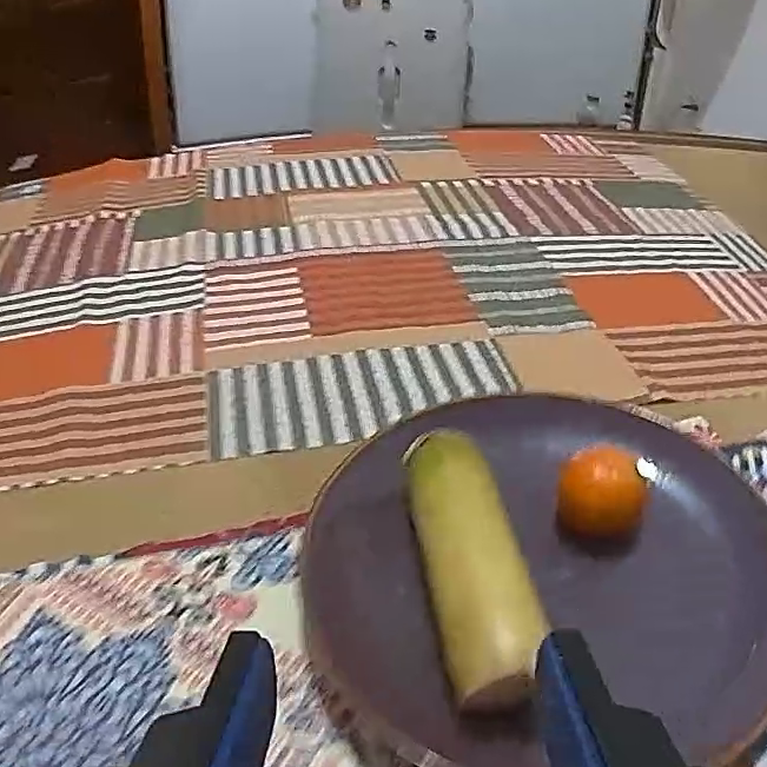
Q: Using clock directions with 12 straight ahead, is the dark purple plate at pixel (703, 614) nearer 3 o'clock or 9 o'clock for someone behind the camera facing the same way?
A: 3 o'clock
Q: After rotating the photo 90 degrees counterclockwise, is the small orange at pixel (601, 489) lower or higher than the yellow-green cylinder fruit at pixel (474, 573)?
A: Higher
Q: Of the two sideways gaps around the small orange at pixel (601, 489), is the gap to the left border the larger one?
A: Yes
